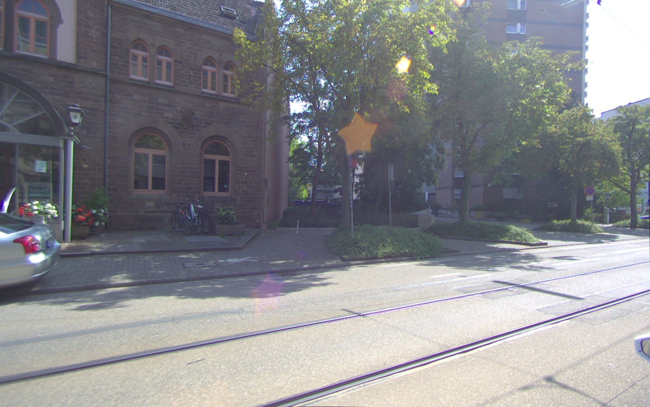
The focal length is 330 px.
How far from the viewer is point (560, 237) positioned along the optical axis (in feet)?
57.0

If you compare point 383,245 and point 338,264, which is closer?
point 338,264

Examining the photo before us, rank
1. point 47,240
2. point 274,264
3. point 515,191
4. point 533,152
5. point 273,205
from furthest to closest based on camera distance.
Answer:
point 515,191
point 533,152
point 273,205
point 274,264
point 47,240

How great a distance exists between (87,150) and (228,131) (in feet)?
16.3

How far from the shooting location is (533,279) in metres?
7.04

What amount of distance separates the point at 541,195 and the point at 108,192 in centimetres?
3827

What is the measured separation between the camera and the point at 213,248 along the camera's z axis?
32.5ft

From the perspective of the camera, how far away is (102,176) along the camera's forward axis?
460 inches

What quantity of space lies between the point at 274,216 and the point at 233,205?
379 inches

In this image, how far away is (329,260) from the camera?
9.19m

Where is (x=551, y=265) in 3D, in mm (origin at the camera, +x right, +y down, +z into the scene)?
(5902, 1494, 8783)

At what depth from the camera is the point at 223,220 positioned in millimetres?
12337

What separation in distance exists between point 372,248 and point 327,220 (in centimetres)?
931

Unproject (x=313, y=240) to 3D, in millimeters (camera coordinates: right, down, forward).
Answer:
(-532, 1283, 12957)

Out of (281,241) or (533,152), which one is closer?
(281,241)

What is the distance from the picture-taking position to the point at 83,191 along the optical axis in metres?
11.2

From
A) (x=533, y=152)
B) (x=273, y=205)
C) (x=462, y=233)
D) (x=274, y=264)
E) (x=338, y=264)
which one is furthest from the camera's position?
(x=533, y=152)

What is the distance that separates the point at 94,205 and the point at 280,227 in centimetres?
846

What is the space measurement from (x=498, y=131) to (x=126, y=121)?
49.7ft

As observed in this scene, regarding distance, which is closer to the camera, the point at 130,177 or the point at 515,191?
the point at 130,177

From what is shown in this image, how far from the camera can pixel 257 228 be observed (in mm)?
14276

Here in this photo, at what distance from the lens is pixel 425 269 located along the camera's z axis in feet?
26.7

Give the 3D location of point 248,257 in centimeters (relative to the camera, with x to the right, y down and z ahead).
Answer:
(-219, 137, 930)
